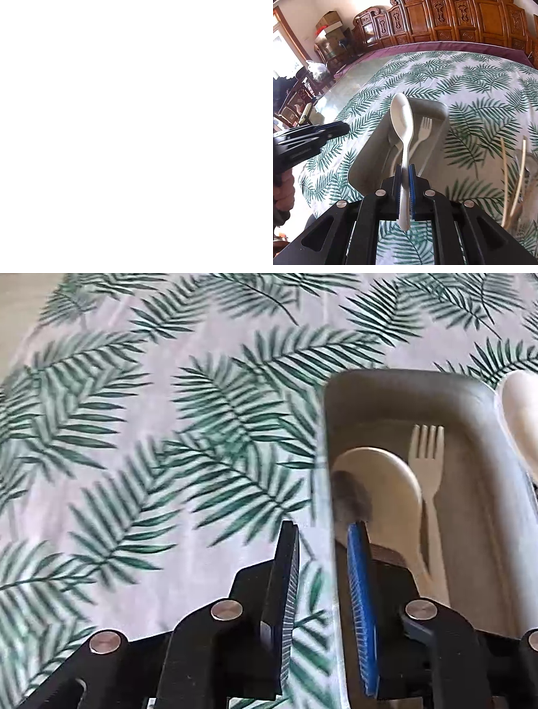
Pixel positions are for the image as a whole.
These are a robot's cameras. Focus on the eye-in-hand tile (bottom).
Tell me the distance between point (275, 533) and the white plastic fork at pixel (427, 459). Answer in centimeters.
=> roughly 11.2 centimeters
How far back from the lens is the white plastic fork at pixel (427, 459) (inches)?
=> roughly 9.9 inches
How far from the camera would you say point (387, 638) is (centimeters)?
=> roughly 7.8 centimeters
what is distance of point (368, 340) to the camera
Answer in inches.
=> roughly 12.7 inches
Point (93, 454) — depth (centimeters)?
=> roughly 27.2 centimeters
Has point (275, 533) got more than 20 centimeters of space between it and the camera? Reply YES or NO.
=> YES
